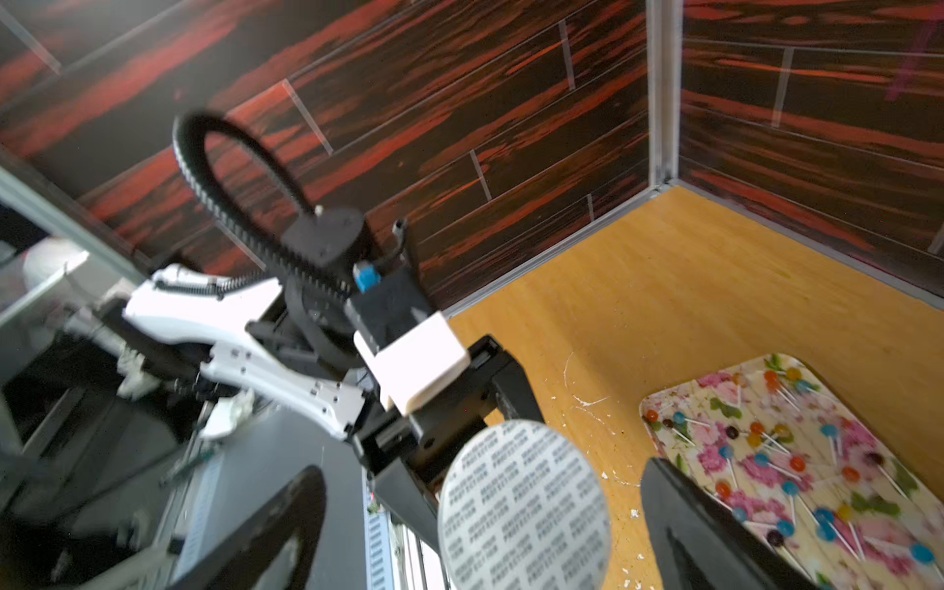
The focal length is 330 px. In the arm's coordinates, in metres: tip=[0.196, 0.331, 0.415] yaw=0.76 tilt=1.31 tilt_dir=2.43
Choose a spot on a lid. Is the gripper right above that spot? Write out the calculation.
Lid: pixel (526, 510)
Where the gripper would land: (495, 497)
Gap right in the image ≈ 0.009 m
Gap up in the image ≈ -0.003 m
Image right, in the arm's axes = (cos(yaw), sin(yaw)) = (cos(0.76), sin(0.76)) = (0.725, 0.689)
Image up, in the arm's axes = (-sin(yaw), cos(yaw)) = (-0.689, 0.725)
Move = gap right × image right + gap up × image up = 0.009 × (0.725, 0.689) + (-0.003) × (-0.689, 0.725) = (0.009, 0.004) m
Goal = tip + move = (0.196, 0.331) + (0.009, 0.004) = (0.205, 0.335) m
Length of the move = √(0.009² + 0.004²) = 0.010 m
Lined up (within 0.02 m)? 0.010 < 0.02, so yes
